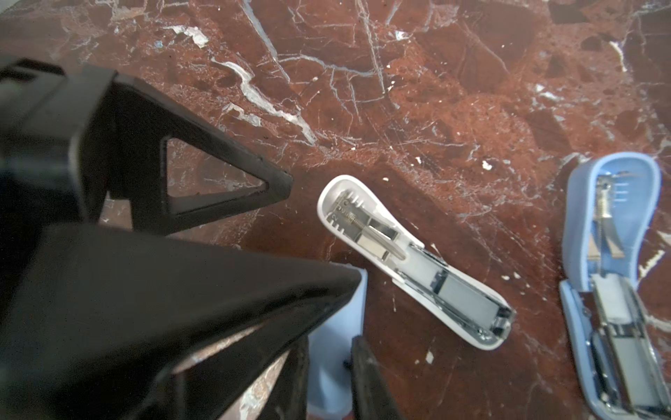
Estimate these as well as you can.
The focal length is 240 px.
- How far does the white stapler sit to either side of the jaws in metres?
- Laterally, the white stapler lies away from the gripper tips by 0.049 meters to the right.
- How far forward, along the gripper's axis, is the white stapler from the tips of the jaws in metres?
- Measured along the approach axis, the fingertips are short of the white stapler by 0.036 meters.
- Vertical offset of the white stapler w.r.t. gripper axis, gripper frame. In metres, please.
- In the gripper's frame, the white stapler sits relative to its pointing line, up or down, at 0.009 meters up.
